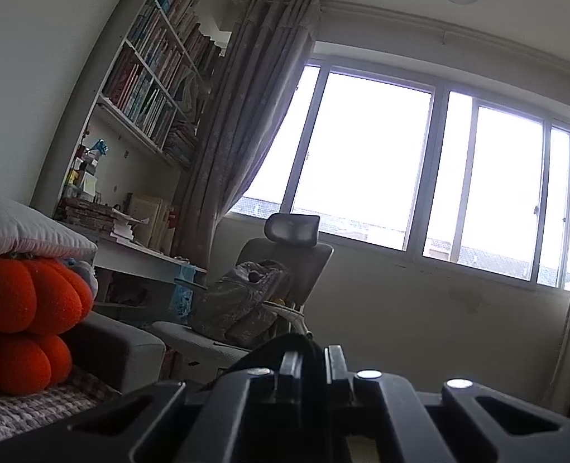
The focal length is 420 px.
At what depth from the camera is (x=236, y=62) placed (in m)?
2.460

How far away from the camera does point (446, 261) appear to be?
7.546 feet

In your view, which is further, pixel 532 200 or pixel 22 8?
pixel 532 200

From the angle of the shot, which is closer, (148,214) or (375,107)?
(148,214)

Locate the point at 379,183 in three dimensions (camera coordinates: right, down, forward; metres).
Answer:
(0.576, -0.295, 2.485)

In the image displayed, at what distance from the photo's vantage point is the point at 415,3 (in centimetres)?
230.2

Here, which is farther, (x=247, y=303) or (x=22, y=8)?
(x=247, y=303)

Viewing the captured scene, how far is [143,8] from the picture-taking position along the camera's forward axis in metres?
1.623

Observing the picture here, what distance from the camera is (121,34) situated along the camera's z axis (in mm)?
1565

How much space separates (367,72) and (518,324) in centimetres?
189.4

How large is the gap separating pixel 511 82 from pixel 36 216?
8.926ft

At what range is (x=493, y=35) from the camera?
2.311 meters

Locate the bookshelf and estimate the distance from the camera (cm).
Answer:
[157, 73], 192.5 cm

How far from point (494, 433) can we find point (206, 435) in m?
0.052

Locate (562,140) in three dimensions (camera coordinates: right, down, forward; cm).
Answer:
(192.5, -66.8, 239.1)

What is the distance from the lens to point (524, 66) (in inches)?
91.30

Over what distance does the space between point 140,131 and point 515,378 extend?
2.467 metres

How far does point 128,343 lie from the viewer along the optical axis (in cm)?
81.1
